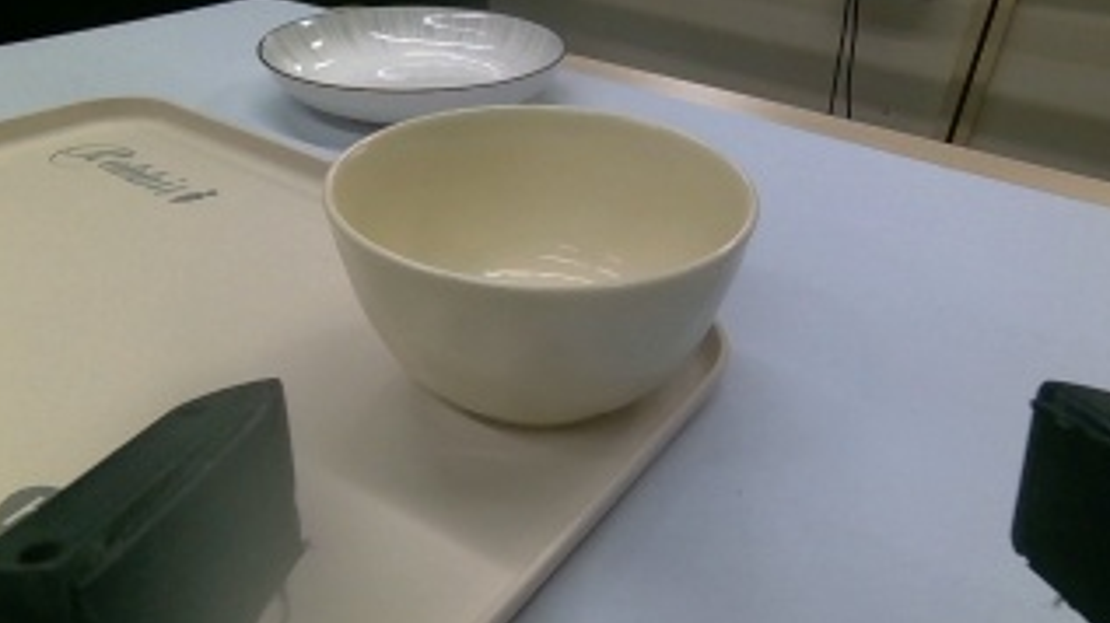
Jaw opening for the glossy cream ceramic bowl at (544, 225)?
approx. 10.0 cm

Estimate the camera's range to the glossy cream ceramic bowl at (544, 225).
approx. 27.9 cm

